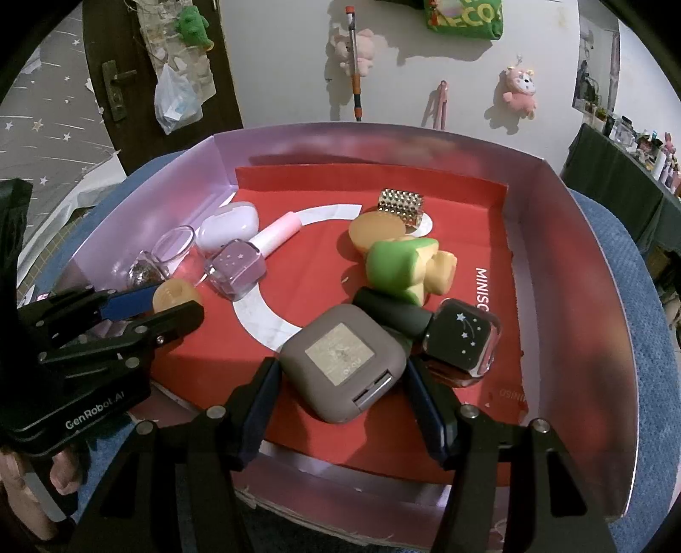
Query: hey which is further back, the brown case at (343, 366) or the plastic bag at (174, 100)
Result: plastic bag
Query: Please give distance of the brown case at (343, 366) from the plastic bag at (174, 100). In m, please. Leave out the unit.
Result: 1.091
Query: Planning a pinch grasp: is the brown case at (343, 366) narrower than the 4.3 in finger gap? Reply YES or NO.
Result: YES
